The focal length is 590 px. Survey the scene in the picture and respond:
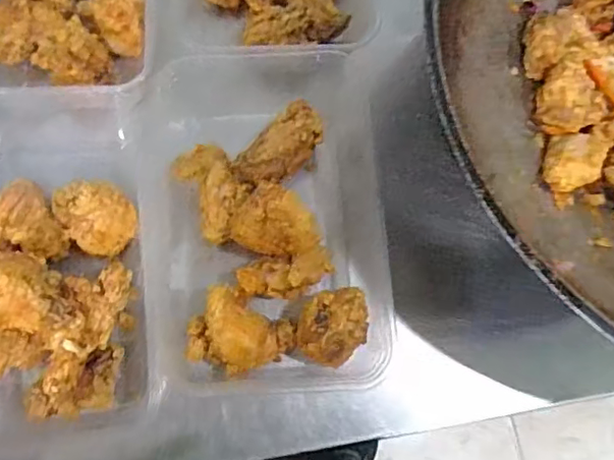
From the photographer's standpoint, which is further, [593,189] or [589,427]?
[589,427]

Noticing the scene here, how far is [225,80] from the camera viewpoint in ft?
1.555

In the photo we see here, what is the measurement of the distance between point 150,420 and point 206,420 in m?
0.041

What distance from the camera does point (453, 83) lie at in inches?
16.09

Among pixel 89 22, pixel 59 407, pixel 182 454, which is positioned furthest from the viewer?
pixel 89 22

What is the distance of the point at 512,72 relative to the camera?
0.479 meters

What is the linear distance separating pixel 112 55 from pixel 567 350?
0.428m

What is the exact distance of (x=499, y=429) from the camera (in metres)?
1.382

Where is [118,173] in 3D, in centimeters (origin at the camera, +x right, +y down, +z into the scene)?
(-15.8, -4.7, 47.8)

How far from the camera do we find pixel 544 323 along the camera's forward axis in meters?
0.458

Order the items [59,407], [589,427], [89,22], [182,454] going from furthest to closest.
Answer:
1. [589,427]
2. [89,22]
3. [182,454]
4. [59,407]

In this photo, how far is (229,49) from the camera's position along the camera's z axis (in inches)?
18.41

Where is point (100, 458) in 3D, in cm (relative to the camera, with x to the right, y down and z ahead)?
(-14.8, 16.3, 41.1)

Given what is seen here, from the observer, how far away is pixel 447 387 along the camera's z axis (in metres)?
0.451

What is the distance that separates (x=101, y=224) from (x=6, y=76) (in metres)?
0.174

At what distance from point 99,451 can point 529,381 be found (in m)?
0.323

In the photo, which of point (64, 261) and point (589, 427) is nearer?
point (64, 261)

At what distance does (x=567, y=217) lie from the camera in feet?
1.483

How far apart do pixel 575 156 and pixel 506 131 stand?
0.052m

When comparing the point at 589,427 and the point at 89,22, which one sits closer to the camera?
the point at 89,22

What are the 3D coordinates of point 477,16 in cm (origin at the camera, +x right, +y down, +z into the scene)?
(12.6, -16.0, 44.5)

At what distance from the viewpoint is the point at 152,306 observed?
408 millimetres

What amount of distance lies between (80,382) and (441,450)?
122.7 cm
